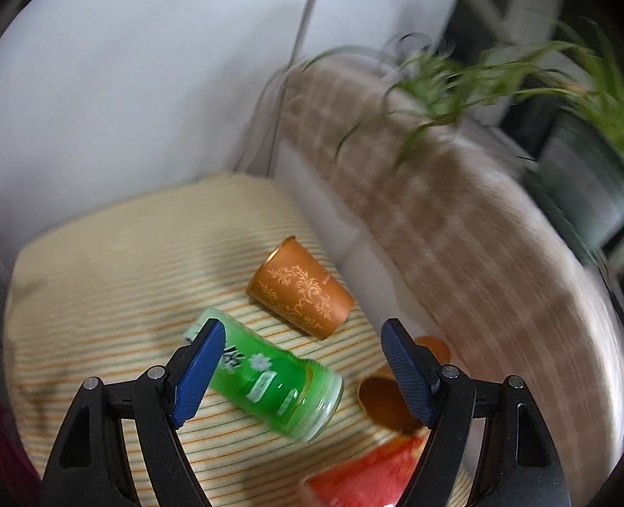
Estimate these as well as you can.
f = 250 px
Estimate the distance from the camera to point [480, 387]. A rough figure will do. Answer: 62mm
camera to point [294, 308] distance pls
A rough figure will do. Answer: 209mm
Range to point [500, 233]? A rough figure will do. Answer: 145mm
